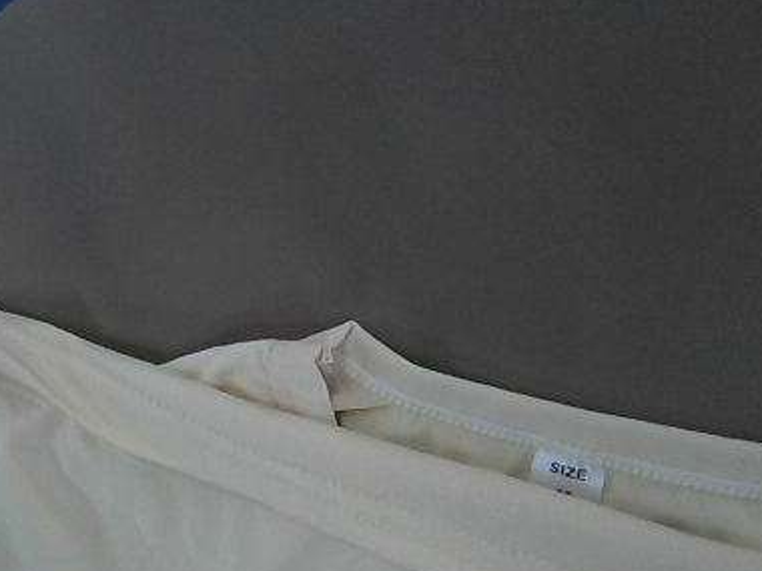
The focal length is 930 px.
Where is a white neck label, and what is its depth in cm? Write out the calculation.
Pixel: (574, 477)
Edges: (533, 466), (602, 485)
Span in pixels = sqrt((602 - 533)^2 + (485 - 466)^2) = 72 px
True span: about 2.0 cm
Depth = focal length * true span / span in pixels = 930 * 2.0 / 72 = 25.8 cm
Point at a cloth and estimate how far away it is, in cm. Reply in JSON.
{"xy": [271, 547], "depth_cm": 31.4}
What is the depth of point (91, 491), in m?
0.34
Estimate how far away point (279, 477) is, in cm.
30.2
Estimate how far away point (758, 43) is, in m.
0.23
